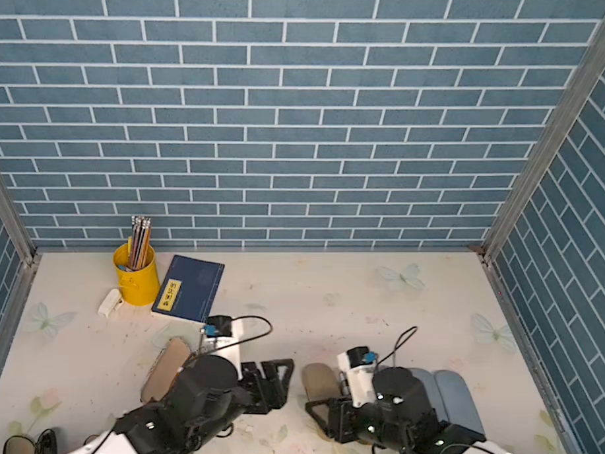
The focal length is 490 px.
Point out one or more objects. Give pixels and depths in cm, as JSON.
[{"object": "yellow pen cup", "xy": [138, 288], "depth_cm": 106.4}, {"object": "white eraser sharpener", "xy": [112, 303], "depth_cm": 108.8}, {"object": "dark blue book", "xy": [188, 290], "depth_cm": 113.5}, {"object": "pencils in cup", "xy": [140, 225], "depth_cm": 104.3}]
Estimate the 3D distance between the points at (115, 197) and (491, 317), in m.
0.911
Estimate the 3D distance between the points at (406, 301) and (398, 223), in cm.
20.1
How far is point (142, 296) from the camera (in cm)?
110.8
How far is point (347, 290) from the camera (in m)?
1.152
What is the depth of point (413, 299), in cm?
115.2
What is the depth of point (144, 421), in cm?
58.2
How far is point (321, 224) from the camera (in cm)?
120.7
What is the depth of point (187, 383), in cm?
55.7
